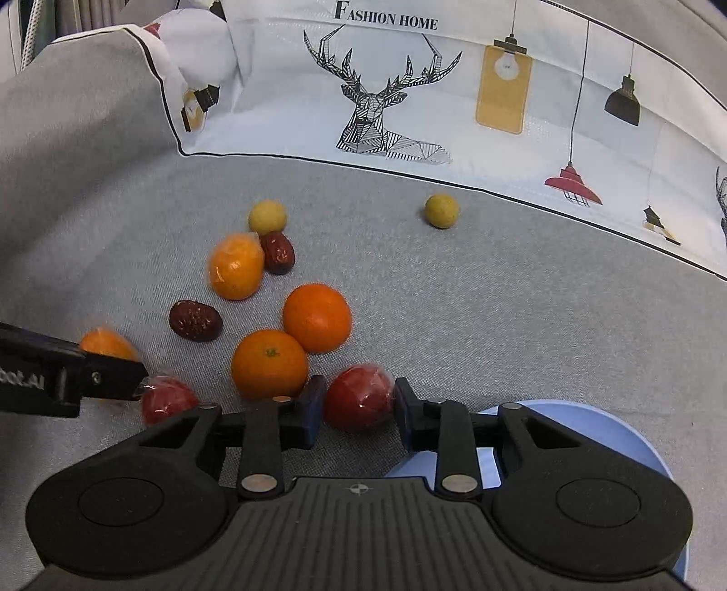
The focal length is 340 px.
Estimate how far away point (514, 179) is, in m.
0.326
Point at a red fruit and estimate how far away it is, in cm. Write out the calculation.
Location: (359, 398)
Edges: (358, 364), (358, 430)
Size in the image = 430 - 364 = 66 px
Physical size: about 2.7 cm
Depth = focal length * physical size / size in the image = 340 * 2.7 / 66 = 13.9 cm
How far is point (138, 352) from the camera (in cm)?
17.3
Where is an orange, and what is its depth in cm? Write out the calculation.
Location: (316, 314)
Edges: (292, 292), (343, 342)
Size in the image = sqrt((343 - 292)^2 + (342 - 292)^2) = 71 px
Physical size: about 3.8 cm
Depth = focal length * physical size / size in the image = 340 * 3.8 / 71 = 18.2 cm
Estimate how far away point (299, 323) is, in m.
0.170
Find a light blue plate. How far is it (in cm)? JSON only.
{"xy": [594, 423], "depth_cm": 13.9}
